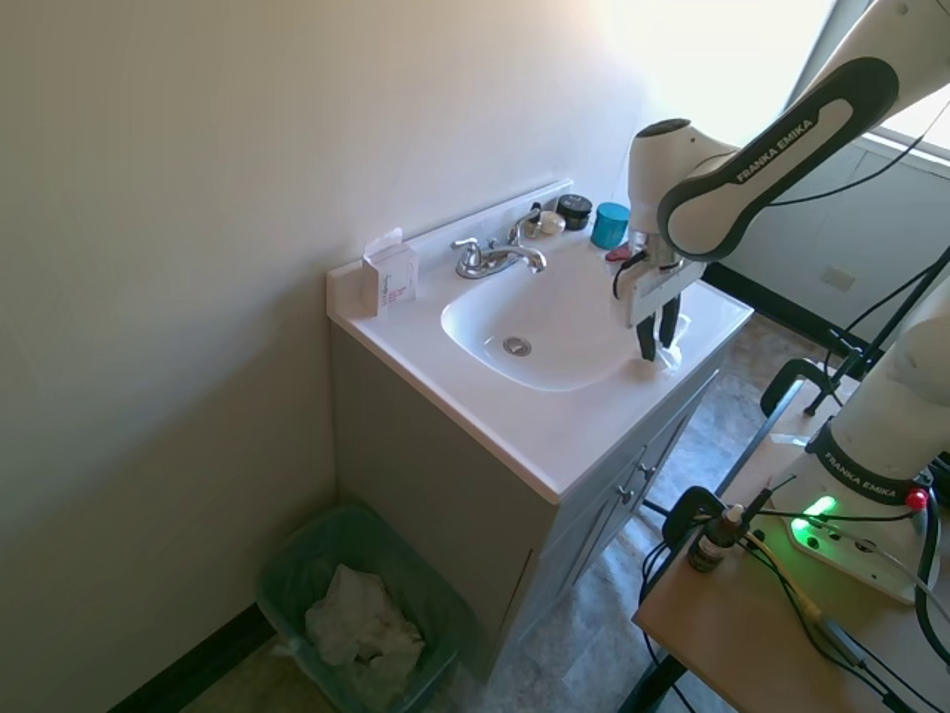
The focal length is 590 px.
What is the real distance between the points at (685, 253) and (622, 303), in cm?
14.0
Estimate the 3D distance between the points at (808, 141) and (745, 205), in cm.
8.0
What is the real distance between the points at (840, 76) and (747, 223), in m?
0.153
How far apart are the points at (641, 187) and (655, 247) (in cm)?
8.3
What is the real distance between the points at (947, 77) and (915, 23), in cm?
6.3
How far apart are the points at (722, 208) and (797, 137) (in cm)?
9.4
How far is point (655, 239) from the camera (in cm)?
78.0
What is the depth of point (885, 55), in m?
0.520
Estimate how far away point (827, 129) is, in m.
0.552
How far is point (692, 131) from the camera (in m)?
0.713
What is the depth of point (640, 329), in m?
0.881
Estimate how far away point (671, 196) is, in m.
0.663
